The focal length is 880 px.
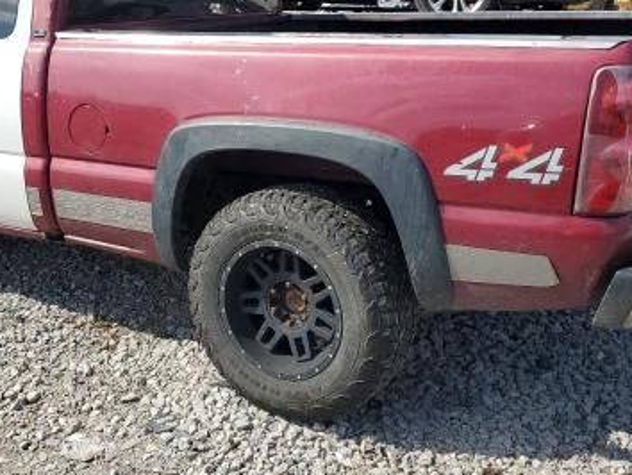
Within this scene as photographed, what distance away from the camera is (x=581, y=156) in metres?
2.47

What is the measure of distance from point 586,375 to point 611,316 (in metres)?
0.99

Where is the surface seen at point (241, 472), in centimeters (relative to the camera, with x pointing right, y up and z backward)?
(-24, -75, -286)

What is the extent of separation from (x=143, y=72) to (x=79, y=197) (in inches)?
23.2

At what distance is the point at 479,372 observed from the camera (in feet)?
11.5

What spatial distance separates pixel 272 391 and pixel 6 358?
120 centimetres

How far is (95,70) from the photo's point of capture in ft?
10.3

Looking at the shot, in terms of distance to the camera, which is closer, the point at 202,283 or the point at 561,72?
the point at 561,72

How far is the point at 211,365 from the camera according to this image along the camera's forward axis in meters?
3.52

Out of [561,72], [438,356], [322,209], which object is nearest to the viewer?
[561,72]

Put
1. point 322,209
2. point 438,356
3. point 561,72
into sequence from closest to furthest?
point 561,72 < point 322,209 < point 438,356

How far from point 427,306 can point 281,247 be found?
512 mm

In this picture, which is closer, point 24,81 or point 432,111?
point 432,111

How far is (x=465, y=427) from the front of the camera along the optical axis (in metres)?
3.17

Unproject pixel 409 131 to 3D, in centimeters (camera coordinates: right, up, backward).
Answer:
(28, 32, -264)

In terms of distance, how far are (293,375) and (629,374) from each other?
1366 millimetres

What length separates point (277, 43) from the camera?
2830 mm

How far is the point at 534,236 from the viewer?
2590mm

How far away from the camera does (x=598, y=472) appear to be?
2938mm

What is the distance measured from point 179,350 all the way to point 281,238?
957mm

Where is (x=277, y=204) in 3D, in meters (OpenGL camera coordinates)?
(-0.13, 0.11, -2.95)

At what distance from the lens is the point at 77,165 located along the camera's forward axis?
10.8 ft

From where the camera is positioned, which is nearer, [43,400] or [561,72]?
[561,72]
